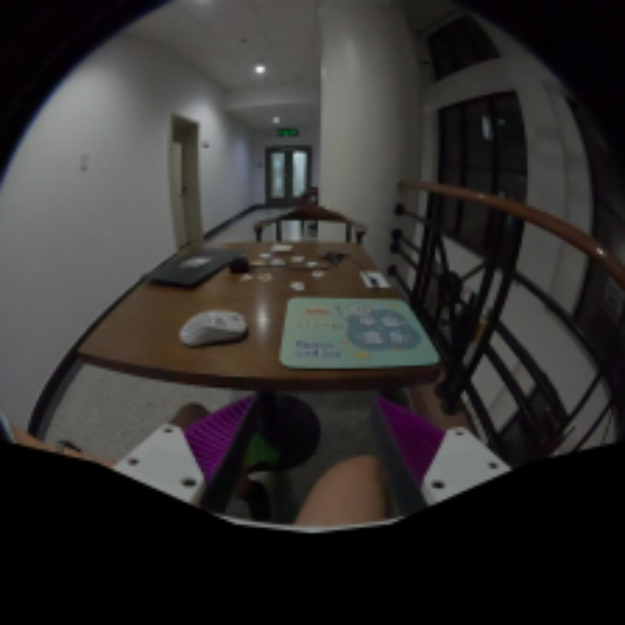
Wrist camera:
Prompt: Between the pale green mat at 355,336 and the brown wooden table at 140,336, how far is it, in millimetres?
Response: About 411 mm

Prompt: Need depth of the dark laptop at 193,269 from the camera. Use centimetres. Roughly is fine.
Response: About 65 cm

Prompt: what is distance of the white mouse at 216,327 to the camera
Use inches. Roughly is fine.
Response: About 15 in

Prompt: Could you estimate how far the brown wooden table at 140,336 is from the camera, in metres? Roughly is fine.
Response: About 0.39 m

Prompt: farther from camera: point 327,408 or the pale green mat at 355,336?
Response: Point 327,408

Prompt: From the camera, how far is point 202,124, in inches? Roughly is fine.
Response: About 109 in

